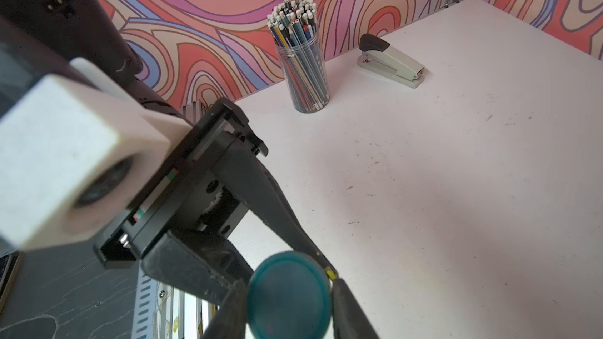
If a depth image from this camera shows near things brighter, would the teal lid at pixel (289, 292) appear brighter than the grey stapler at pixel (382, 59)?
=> yes
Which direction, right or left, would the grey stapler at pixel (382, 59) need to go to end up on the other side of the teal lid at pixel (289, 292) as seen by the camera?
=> left
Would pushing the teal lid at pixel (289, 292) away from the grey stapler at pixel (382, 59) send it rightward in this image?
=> no
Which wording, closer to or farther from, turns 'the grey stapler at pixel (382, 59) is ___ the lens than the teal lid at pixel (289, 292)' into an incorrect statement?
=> closer to
